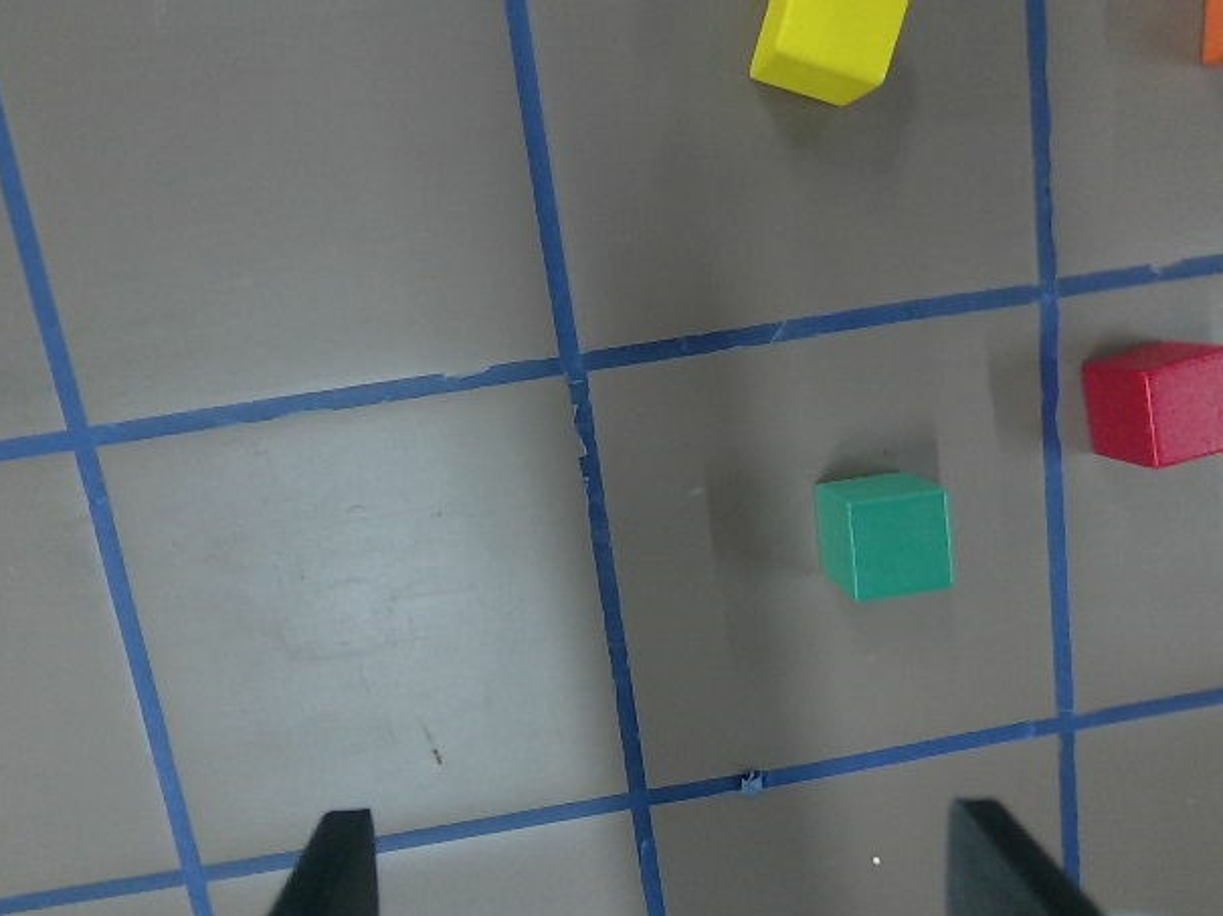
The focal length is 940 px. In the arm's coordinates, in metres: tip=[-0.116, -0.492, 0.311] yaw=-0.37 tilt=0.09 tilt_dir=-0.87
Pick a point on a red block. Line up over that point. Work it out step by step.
Red block: pixel (1153, 395)
Going straight down, the gripper lands at: (559, 504)
Gap right in the picture ~ 0.279 m
Gap up in the picture ~ 0.050 m
Picture right, in the arm's axes = (cos(yaw), sin(yaw)) = (cos(-0.37), sin(-0.37)) = (0.932, -0.362)
Picture up, in the arm's axes = (-sin(yaw), cos(yaw)) = (0.362, 0.932)
Move = gap right * picture right + gap up * picture up = 0.279 * (0.932, -0.362) + 0.050 * (0.362, 0.932) = (0.278, -0.054) m
Target = tip + move = (-0.116, -0.492) + (0.278, -0.054) = (0.162, -0.546) m
Distance to move = sqrt(0.278**2 + (-0.054)**2) = 0.283 m
Already lined up (within 0.02 m)? 0.283 >= 0.02, so no
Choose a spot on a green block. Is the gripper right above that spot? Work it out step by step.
Green block: pixel (884, 524)
Going straight down, the gripper lands at: (559, 504)
Gap right in the picture ~ 0.151 m
Gap up in the picture ~ -0.007 m
Picture right, in the arm's axes = (cos(yaw), sin(yaw)) = (cos(-0.37), sin(-0.37)) = (0.932, -0.362)
Picture up, in the arm's axes = (-sin(yaw), cos(yaw)) = (0.362, 0.932)
Move = gap right * picture right + gap up * picture up = 0.151 * (0.932, -0.362) + (-0.007) * (0.362, 0.932) = (0.138, -0.061) m
Target = tip + move = (-0.116, -0.492) + (0.138, -0.061) = (0.022, -0.553) m
Distance to move = sqrt(0.138**2 + (-0.061)**2) = 0.151 m
Lined up (within 0.02 m)? 0.151 >= 0.02, so no
